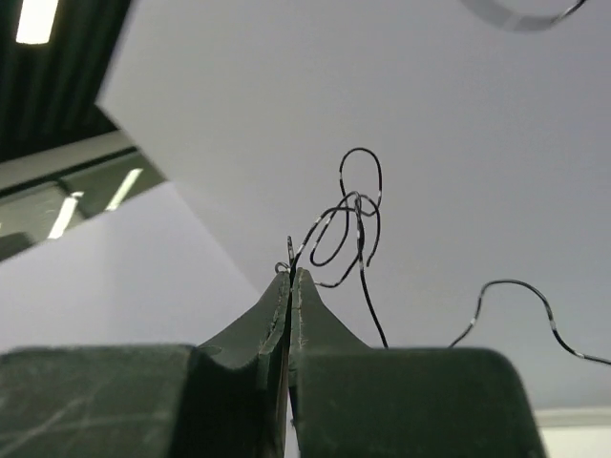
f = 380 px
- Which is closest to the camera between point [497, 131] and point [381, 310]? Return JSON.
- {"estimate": "point [497, 131]"}
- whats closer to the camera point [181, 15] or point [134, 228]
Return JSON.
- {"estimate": "point [181, 15]"}
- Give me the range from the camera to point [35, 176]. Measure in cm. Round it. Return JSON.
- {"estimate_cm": 274}
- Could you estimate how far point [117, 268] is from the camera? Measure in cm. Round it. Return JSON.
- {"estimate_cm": 87}
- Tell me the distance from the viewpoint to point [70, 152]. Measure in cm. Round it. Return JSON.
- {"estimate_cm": 298}
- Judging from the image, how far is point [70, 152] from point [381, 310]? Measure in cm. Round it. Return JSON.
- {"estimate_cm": 306}
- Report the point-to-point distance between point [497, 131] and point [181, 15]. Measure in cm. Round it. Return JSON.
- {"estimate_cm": 65}
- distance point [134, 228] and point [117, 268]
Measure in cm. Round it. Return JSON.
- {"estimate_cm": 12}
